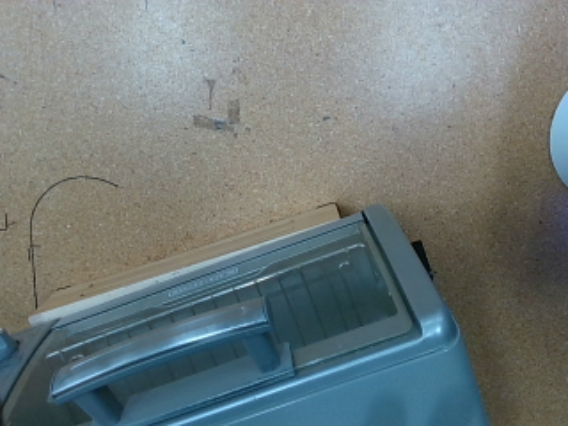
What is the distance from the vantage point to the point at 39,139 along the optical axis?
1.730ft

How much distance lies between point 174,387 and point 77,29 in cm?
34.7

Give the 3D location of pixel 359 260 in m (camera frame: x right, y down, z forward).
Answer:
(0.052, 0.037, 0.421)

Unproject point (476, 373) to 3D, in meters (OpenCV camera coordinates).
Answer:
(0.197, 0.174, 0.588)

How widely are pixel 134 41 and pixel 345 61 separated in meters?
0.20

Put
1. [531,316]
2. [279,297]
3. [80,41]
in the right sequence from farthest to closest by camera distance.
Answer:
[531,316] → [80,41] → [279,297]

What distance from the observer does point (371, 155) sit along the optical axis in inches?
20.94

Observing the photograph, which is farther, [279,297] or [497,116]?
[497,116]

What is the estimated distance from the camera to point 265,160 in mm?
533

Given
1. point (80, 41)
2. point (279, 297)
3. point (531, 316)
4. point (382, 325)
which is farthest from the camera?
point (531, 316)

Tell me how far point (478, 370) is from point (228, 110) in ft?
1.25

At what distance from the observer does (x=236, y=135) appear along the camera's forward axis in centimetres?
52.7

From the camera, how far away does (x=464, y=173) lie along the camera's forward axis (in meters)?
0.54

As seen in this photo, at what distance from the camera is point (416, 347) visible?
31.3 centimetres

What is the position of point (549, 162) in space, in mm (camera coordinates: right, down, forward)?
(250, -48, 534)

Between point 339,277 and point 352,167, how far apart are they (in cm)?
14.5

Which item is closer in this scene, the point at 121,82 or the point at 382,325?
the point at 382,325

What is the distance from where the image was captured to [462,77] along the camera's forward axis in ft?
1.69

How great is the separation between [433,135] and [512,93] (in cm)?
8.2

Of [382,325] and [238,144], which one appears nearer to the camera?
[382,325]

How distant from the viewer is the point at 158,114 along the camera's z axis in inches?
20.57

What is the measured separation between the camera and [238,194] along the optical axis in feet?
1.77

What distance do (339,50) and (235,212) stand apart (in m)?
0.19
